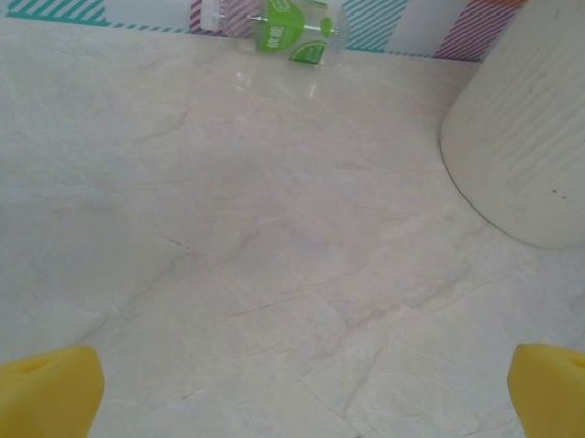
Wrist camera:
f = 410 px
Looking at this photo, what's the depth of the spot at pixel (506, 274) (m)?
0.407 metres.

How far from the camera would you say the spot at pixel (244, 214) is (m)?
0.357 metres.

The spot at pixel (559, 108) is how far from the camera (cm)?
31.3 centimetres.

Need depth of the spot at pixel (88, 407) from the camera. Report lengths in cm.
9.0 centimetres.

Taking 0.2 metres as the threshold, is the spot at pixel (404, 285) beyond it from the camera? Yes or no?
Yes.

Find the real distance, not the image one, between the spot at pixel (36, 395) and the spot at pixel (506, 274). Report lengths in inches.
16.7 inches.

